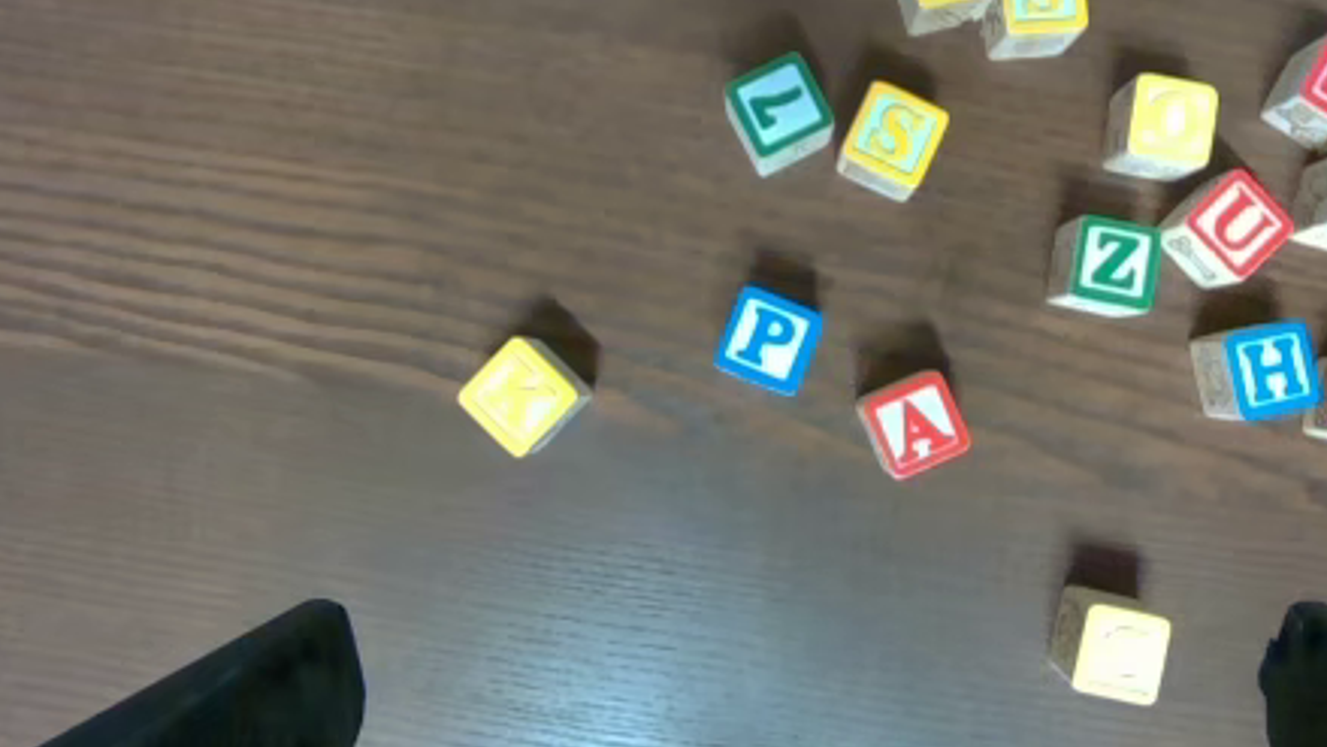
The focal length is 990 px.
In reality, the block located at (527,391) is three centimetres wide.
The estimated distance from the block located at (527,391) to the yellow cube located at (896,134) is fifteen centimetres.
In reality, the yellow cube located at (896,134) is three centimetres wide.
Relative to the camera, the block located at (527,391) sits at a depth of thirty-three centimetres.
